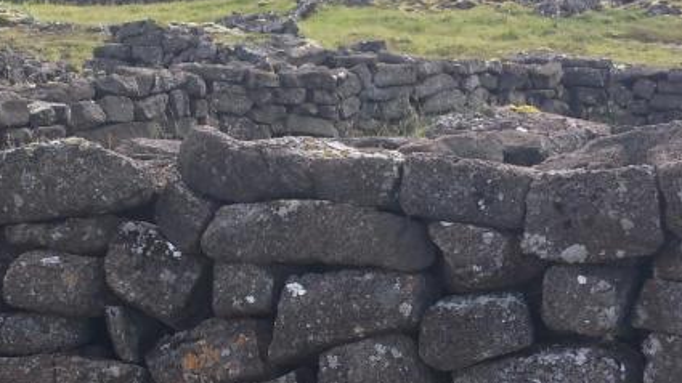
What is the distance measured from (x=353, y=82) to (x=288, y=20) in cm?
1375

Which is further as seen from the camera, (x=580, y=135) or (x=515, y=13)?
(x=515, y=13)

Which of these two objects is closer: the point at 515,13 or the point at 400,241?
the point at 400,241

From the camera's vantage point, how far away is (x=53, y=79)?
23107mm

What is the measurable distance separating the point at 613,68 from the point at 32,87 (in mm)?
12662

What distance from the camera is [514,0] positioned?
130ft

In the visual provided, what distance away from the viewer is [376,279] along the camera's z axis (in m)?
6.43

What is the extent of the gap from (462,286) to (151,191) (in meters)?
1.88

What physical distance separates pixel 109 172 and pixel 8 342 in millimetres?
1193

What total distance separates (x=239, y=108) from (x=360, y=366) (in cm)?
1361

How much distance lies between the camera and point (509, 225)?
20.8 ft

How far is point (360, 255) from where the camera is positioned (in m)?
6.45

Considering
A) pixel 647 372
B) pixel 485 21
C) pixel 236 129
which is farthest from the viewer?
pixel 485 21

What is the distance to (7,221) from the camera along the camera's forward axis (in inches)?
273

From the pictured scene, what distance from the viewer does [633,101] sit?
24.3 m

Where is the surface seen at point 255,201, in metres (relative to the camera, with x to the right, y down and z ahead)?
(-0.49, 0.06, 6.80)

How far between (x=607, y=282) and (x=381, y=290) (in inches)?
44.8

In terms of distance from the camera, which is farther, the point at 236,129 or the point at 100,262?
the point at 236,129

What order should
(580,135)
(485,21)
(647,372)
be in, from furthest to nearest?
1. (485,21)
2. (580,135)
3. (647,372)

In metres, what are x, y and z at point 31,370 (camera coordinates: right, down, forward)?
(-1.81, 1.06, 6.77)

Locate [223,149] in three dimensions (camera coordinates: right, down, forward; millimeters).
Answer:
(-683, -243, 6833)

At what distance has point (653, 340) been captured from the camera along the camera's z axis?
6149mm

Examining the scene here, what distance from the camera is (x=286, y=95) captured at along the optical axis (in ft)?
65.3
